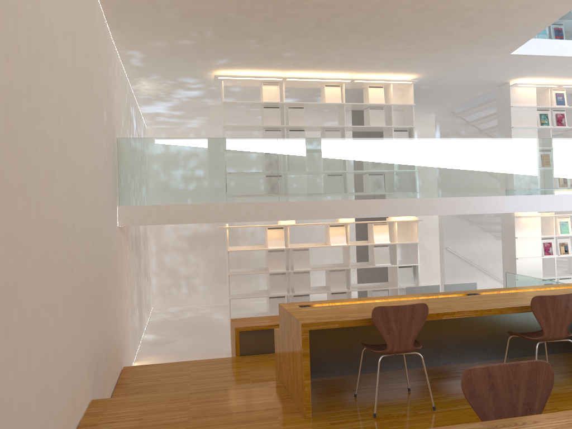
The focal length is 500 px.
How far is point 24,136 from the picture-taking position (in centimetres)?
226

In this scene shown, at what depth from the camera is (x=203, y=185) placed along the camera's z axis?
572 centimetres

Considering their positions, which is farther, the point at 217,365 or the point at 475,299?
the point at 217,365

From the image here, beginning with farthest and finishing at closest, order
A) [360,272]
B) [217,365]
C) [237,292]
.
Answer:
[360,272]
[237,292]
[217,365]

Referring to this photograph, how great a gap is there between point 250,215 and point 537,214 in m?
4.90

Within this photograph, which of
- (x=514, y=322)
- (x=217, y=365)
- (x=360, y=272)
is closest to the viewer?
(x=514, y=322)

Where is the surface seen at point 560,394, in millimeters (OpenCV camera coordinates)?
(1888, 1235, 3407)

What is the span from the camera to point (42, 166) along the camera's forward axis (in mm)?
2545

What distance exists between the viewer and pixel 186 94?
7.94m

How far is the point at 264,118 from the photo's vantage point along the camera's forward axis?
7.05 metres

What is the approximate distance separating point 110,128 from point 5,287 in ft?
11.1

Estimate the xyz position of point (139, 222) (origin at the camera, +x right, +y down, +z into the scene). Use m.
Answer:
(-1.61, 0.08, 5.47)

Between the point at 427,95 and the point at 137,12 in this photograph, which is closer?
the point at 137,12

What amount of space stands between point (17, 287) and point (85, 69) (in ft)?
7.45

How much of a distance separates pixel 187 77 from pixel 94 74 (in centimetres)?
289

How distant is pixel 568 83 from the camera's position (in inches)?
317

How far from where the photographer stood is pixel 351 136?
11609mm

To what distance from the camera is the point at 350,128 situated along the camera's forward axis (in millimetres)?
7317

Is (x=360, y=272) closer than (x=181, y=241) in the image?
Yes

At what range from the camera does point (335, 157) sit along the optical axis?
605cm

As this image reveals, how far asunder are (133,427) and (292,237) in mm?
8319

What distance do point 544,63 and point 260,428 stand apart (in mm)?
6419

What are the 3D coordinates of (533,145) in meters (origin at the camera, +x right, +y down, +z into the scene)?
(3.30, -0.92, 6.62)
